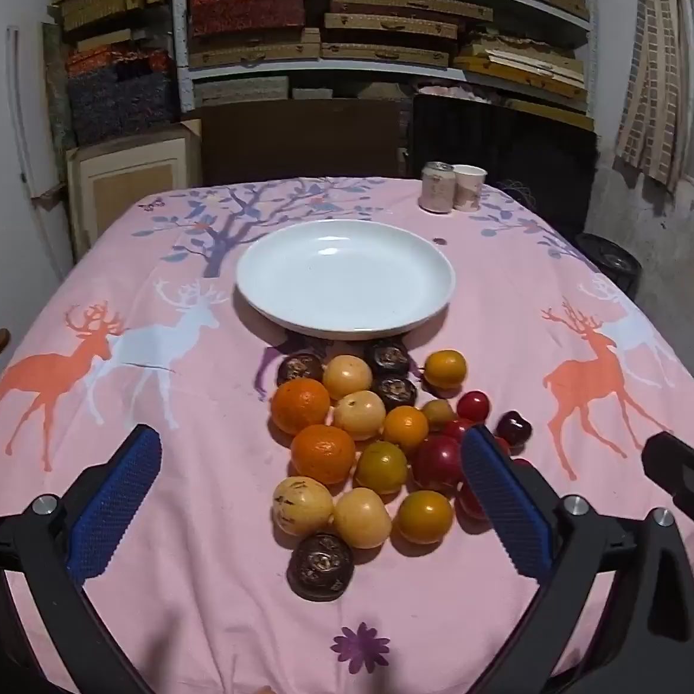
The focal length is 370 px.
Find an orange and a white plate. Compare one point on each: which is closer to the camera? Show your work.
Orange: pixel (322, 451), depth ≈ 23.5 cm
White plate: pixel (342, 280), depth ≈ 45.0 cm
Compare the depths: 23.5 < 45.0
Answer: orange
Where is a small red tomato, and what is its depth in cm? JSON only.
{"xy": [474, 406], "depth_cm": 27.4}
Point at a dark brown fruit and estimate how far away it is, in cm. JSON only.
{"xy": [322, 560], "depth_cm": 18.4}
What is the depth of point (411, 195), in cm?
70.4
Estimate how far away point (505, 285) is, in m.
0.450
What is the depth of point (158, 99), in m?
1.276
